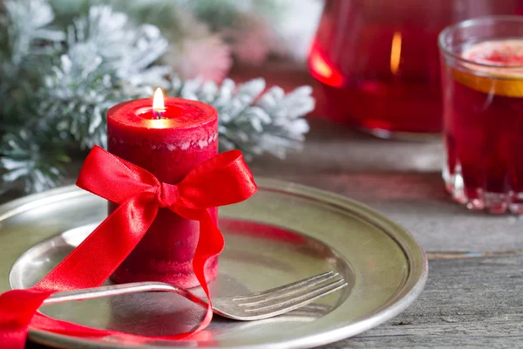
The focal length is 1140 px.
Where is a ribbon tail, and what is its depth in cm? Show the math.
Pixel: (202, 256)
Opposite edges: (202, 329), (208, 211)
Apparent size = √((208 - 202)² + (329 - 211)²) = 118 px
Real size ≈ 6.4 cm
Depth = focal length × real size / apparent size = 1140 × 6.4 / 118 = 61.8 cm
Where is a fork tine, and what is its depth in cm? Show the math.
Pixel: (296, 300)
Opposite edges: (246, 311), (347, 283)
Apparent size = √((347 - 246)² + (311 - 283)²) = 105 px
Real size ≈ 5.6 cm
Depth = focal length × real size / apparent size = 1140 × 5.6 / 105 = 60.8 cm
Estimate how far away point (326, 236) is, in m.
0.692
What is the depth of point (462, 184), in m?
0.790
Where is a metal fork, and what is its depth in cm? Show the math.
Pixel: (227, 303)
Opposite edges: (44, 303), (344, 284)
Apparent size = √((344 - 44)² + (303 - 284)²) = 301 px
Real size ≈ 16.0 cm
Depth = focal length × real size / apparent size = 1140 × 16.0 / 301 = 60.6 cm
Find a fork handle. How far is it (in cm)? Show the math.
Pixel: (117, 292)
Opposite edges: (44, 301), (202, 301)
Apparent size = 202 - 44 = 158 px
Real size ≈ 8.0 cm
Depth = focal length × real size / apparent size = 1140 × 8.0 / 158 = 57.7 cm
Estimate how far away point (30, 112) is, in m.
0.826
